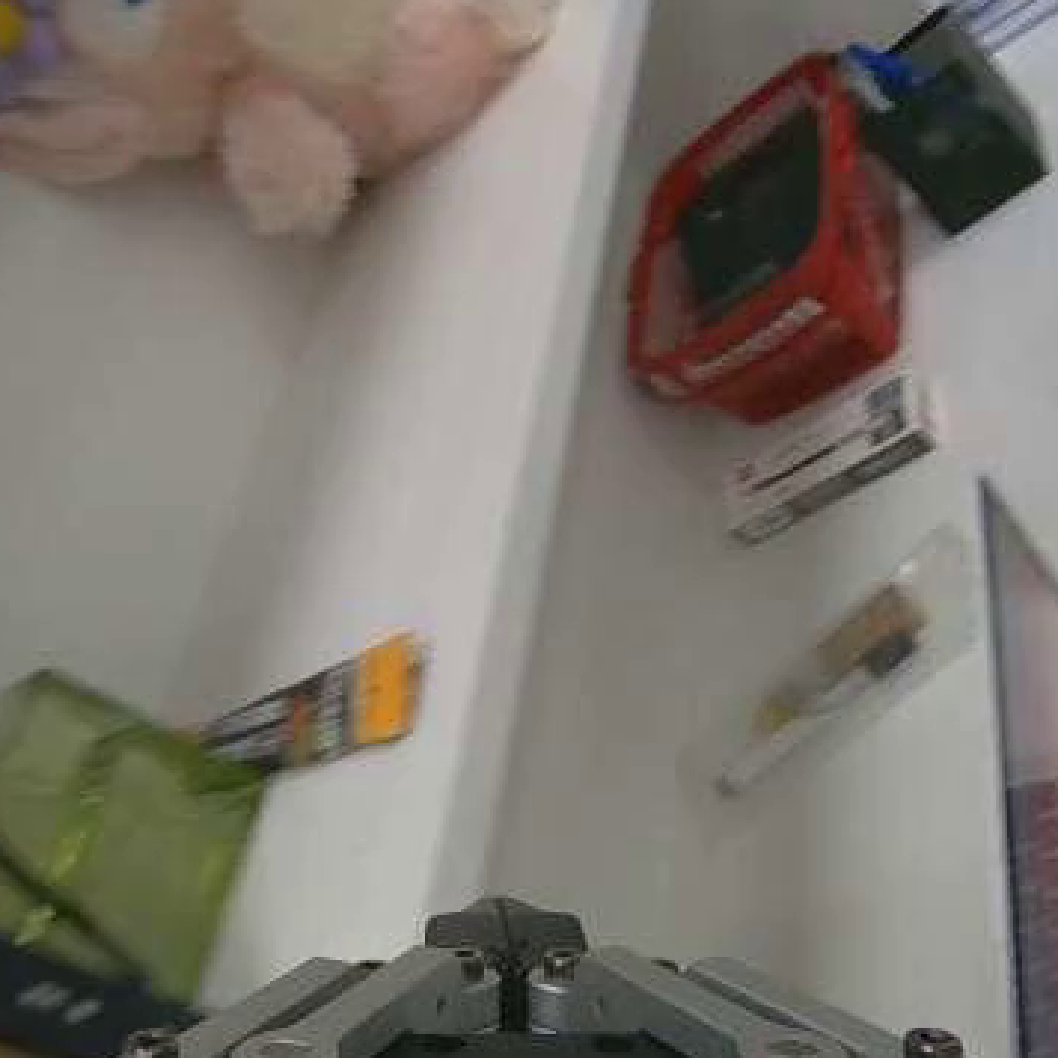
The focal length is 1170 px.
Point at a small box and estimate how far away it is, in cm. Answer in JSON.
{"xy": [815, 456], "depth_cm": 77.7}
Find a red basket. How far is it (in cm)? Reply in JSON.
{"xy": [824, 322], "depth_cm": 76.1}
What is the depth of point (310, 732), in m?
0.387
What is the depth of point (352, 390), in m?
0.550
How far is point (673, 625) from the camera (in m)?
0.800
